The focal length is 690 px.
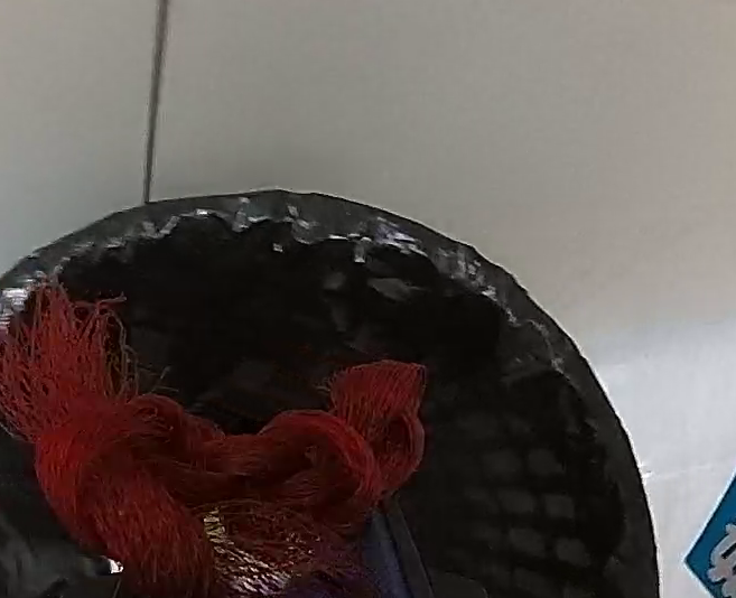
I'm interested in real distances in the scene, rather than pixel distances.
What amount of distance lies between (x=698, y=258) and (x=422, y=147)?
36.1cm

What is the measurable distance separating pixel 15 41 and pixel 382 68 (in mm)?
114

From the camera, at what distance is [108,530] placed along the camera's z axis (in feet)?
0.27

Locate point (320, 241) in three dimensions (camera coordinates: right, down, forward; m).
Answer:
(-0.016, -0.020, 0.236)

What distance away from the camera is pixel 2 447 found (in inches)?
8.80

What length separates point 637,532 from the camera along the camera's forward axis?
0.23m

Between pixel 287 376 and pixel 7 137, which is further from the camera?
pixel 287 376

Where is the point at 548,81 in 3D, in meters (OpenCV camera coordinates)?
(0.068, -0.081, 0.243)

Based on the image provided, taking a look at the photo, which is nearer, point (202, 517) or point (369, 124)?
point (202, 517)

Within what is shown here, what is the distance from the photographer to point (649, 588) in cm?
22.6

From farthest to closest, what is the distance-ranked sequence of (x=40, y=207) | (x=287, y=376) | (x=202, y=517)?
(x=287, y=376), (x=40, y=207), (x=202, y=517)

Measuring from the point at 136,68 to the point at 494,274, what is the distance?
0.14m

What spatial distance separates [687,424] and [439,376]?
933 mm

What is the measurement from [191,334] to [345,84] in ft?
0.38

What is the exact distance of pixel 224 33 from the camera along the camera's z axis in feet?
0.60

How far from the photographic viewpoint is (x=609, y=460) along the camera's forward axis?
241mm

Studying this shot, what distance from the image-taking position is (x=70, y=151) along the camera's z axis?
0.700 ft

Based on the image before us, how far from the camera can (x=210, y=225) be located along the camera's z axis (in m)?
0.22

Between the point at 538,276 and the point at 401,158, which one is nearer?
the point at 401,158

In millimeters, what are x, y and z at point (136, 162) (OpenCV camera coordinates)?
(-81, -50, 234)

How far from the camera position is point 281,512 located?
0.351 ft

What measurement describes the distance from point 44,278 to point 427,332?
14.3 cm

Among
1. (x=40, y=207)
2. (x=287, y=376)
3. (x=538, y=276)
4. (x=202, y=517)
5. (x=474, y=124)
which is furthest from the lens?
(x=538, y=276)
